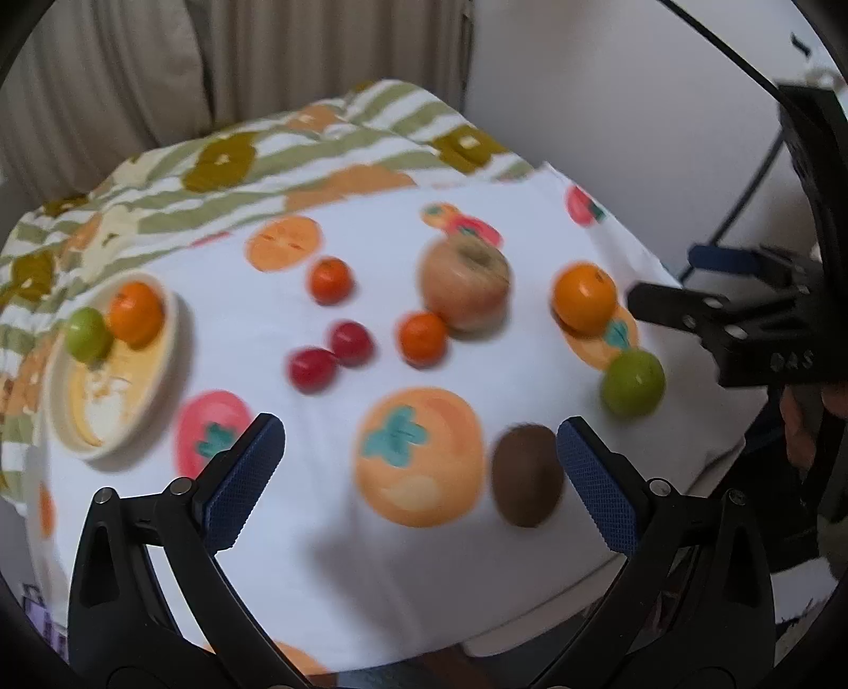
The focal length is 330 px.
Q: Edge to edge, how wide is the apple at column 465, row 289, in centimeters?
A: 7.5 centimeters
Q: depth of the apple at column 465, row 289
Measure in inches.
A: 8.3 inches
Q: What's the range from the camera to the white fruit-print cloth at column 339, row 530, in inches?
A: 6.6 inches
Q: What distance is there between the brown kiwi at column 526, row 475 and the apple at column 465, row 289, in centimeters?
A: 12.1 centimeters
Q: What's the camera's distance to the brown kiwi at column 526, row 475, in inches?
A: 6.4 inches
